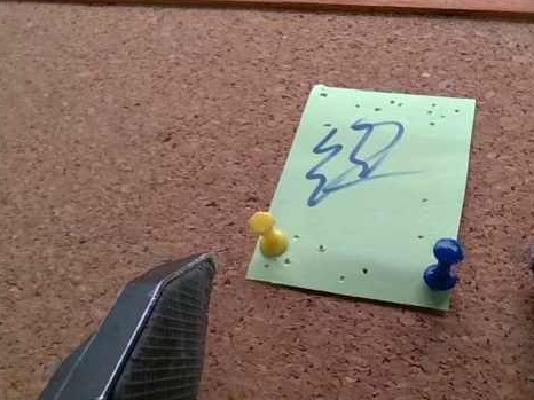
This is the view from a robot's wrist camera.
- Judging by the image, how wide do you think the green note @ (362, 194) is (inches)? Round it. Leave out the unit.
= 2
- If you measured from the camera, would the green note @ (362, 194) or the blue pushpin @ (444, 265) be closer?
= blue pushpin
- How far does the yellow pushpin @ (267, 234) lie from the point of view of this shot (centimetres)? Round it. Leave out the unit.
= 12
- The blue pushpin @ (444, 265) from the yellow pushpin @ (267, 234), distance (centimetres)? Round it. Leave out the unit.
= 4
